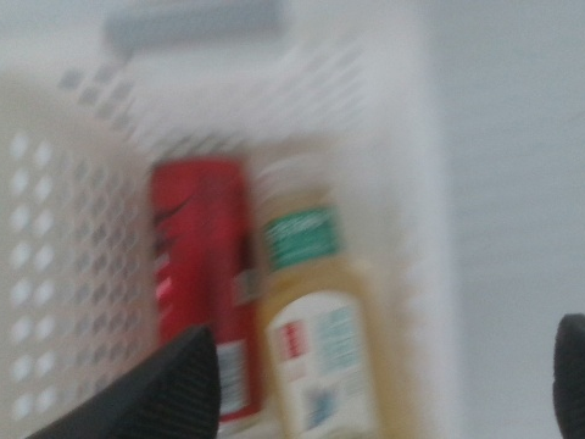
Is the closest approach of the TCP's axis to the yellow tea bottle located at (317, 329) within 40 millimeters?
no

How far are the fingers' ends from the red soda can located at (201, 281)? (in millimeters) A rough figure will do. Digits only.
176

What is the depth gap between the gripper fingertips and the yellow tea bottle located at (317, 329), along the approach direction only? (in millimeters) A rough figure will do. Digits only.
124

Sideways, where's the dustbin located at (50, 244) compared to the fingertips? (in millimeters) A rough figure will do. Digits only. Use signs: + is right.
-148

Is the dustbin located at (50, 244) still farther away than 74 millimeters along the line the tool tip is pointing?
yes

